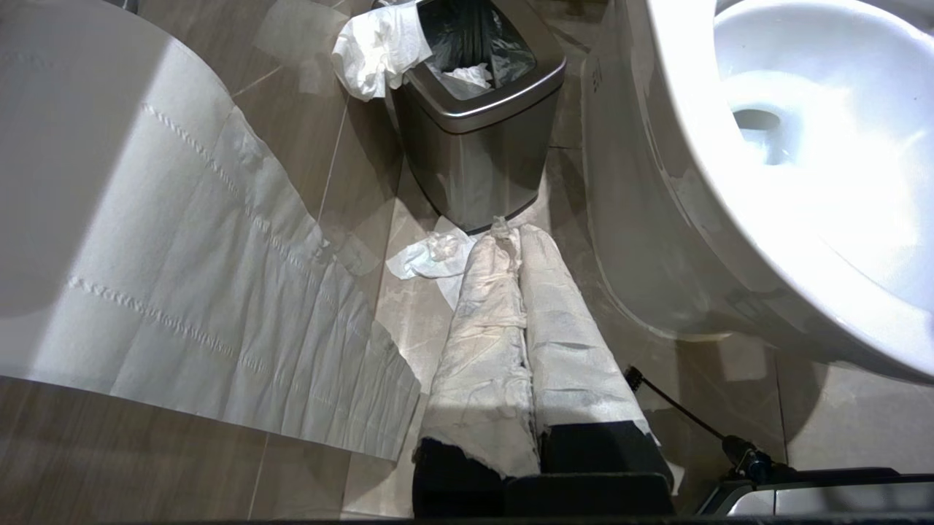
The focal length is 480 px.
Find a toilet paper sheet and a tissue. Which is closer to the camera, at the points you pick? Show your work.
Toilet paper sheet: pixel (183, 301), depth ~ 15.3 cm
Tissue: pixel (381, 46), depth ~ 54.9 cm
Compare the depths: 15.3 < 54.9
Closer: toilet paper sheet
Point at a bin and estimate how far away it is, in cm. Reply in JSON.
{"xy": [475, 130], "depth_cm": 55.1}
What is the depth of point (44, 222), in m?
0.116
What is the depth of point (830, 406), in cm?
71.0
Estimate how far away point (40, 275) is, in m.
0.113
